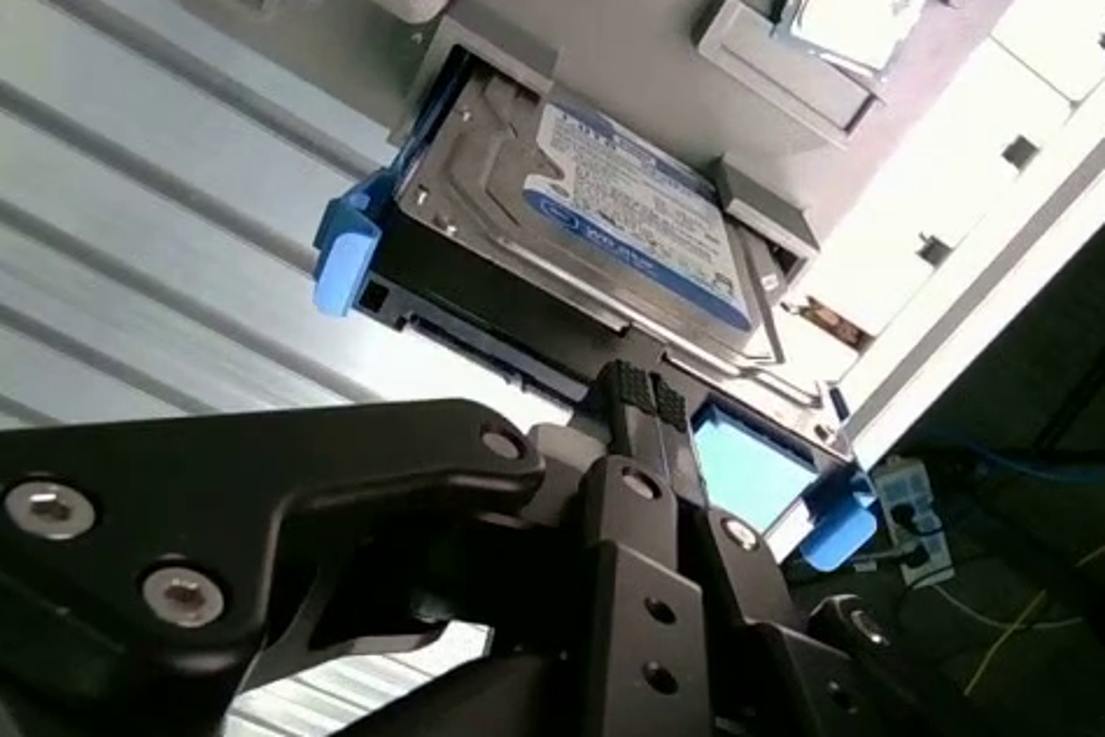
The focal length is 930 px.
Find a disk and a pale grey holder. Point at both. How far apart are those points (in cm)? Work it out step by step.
Disk: pixel (616, 201), depth ≈ 22.2 cm
Pale grey holder: pixel (765, 57), depth ≈ 27.0 cm
Gap in the image plane ≈ 7.4 cm
Depth gap = 27.0 - 22.2 = 4.8 cm
Total distance = √(gap in the image plane² + depth gap²) = √(7.4² + 4.8²) = 8.8 cm
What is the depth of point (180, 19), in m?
0.28
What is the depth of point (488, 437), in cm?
11.5
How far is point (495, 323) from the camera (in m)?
0.17
